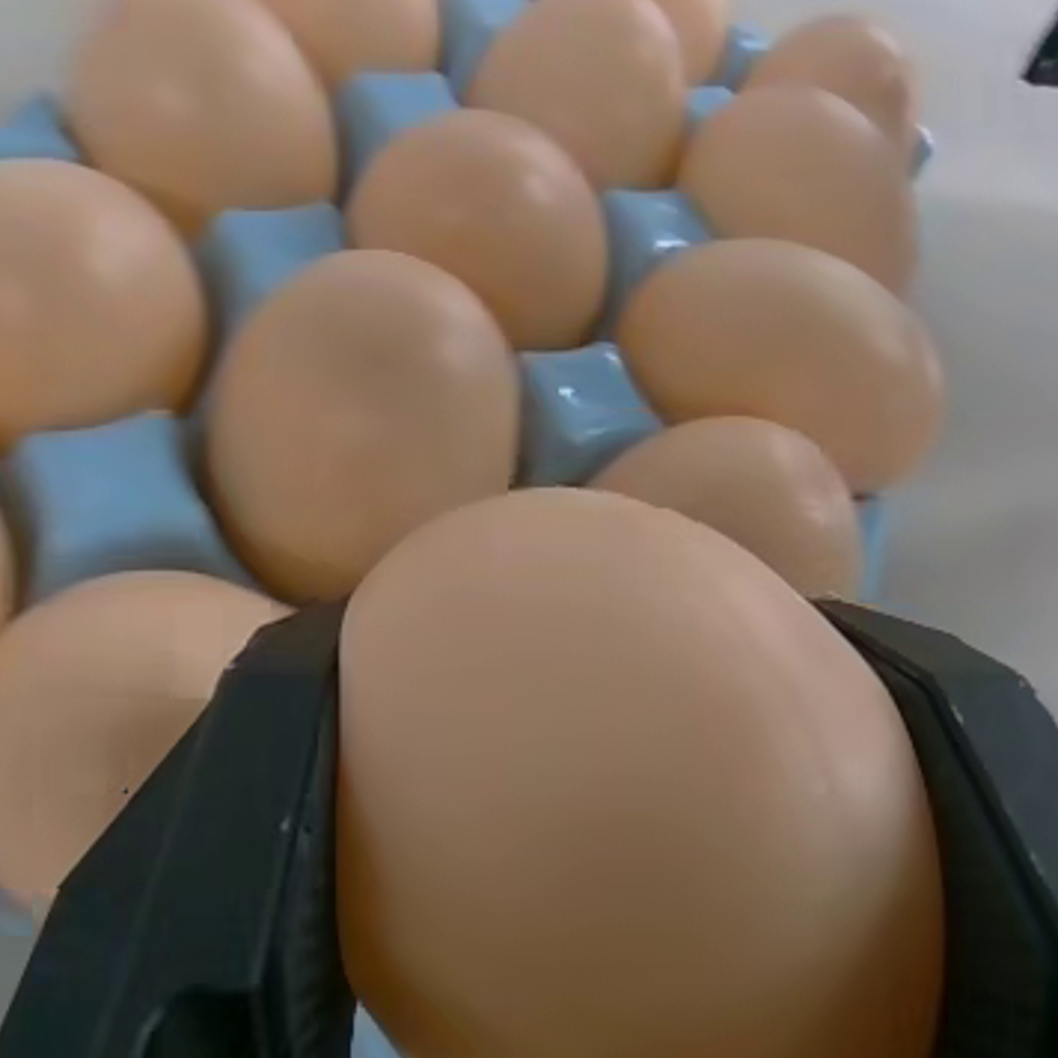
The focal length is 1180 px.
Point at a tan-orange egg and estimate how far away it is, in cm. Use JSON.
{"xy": [194, 96], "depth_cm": 17.1}
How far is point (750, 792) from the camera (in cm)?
6.8
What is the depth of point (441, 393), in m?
0.15
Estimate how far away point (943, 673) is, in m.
0.08
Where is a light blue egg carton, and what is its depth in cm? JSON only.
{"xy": [96, 497], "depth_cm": 13.7}
